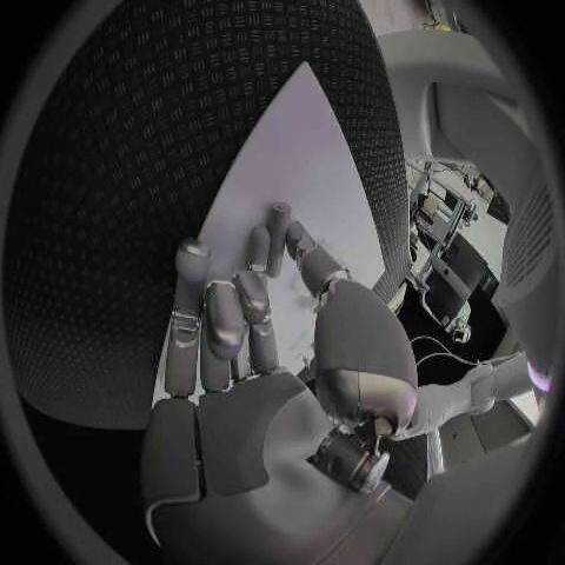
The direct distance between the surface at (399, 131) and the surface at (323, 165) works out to 134 millimeters.
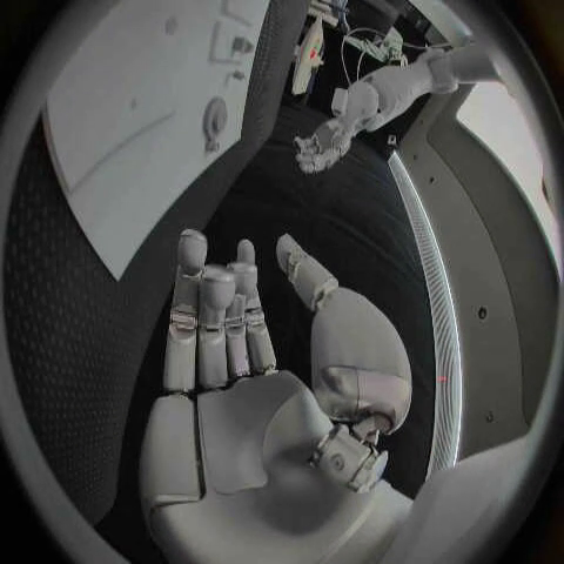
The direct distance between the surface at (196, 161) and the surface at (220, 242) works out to 181 millimeters.
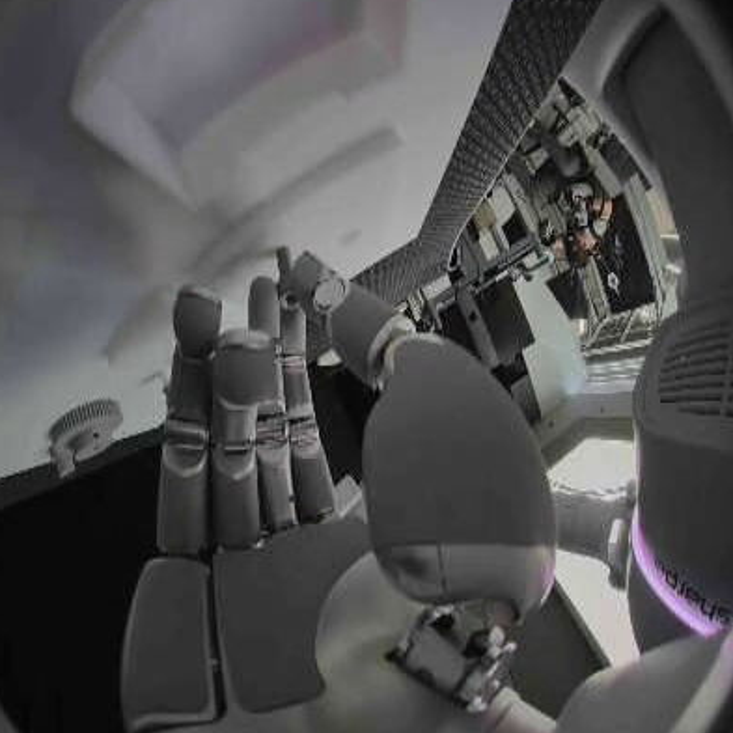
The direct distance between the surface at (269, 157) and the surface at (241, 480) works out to 91 millimeters.
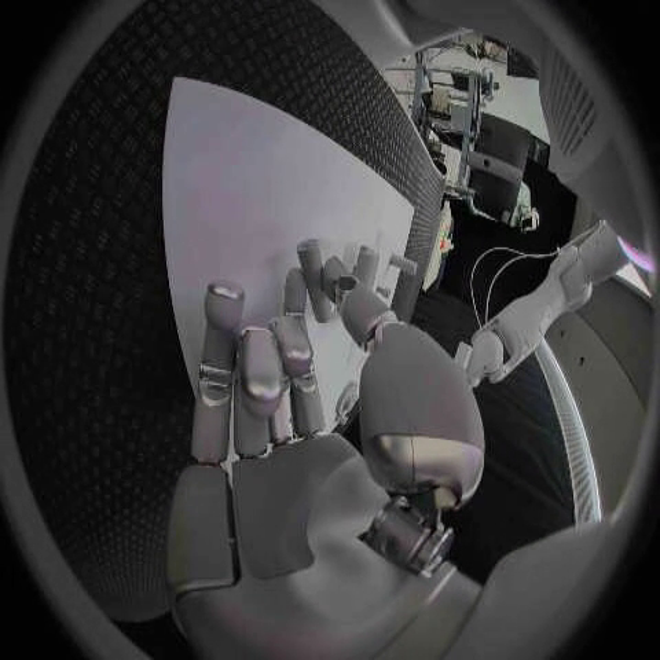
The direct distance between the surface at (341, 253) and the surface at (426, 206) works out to 379 millimeters.
